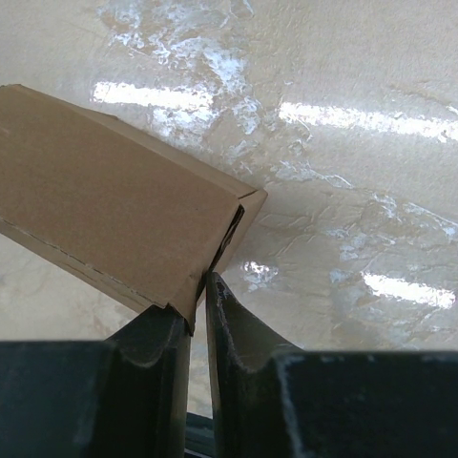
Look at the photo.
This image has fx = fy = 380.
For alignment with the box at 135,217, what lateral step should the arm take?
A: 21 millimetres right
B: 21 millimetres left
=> B
